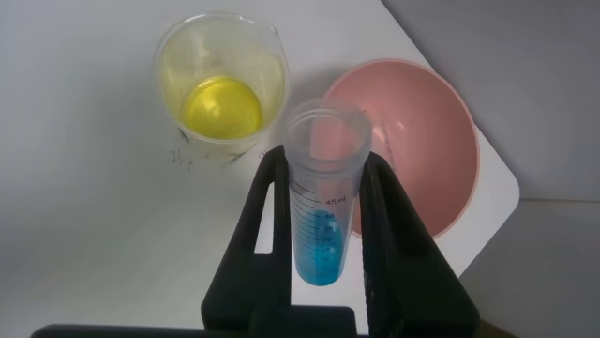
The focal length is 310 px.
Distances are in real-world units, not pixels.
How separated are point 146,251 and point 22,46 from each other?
0.195 metres

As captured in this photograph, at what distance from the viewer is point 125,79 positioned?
0.865 ft

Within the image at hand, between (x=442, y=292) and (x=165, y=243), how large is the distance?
0.808 ft

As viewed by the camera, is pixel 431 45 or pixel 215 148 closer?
pixel 215 148

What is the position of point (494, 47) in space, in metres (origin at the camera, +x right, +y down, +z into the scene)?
(0.179, -0.114, 0.274)

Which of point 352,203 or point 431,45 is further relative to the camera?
point 431,45

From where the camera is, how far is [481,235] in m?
0.342

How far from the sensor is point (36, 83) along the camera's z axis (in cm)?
24.7

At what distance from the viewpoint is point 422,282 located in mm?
71

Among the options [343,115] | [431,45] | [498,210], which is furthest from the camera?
[498,210]

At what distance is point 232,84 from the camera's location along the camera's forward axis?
283 millimetres

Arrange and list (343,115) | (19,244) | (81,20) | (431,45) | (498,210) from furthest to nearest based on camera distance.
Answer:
(498,210), (431,45), (81,20), (19,244), (343,115)

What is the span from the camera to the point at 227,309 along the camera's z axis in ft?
0.218

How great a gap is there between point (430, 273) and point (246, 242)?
47 millimetres

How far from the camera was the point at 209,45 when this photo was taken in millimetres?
210

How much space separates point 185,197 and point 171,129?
62mm

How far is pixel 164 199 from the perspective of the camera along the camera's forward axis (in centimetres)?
26.5

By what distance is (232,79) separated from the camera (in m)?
0.279

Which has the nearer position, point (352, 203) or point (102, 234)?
point (352, 203)

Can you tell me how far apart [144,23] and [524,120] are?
377mm

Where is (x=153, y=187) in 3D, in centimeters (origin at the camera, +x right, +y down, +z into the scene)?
(-12.5, 1.3, 26.3)

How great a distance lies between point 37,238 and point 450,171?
0.351m

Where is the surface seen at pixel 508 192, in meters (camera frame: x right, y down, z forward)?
(0.249, 0.024, 0.356)
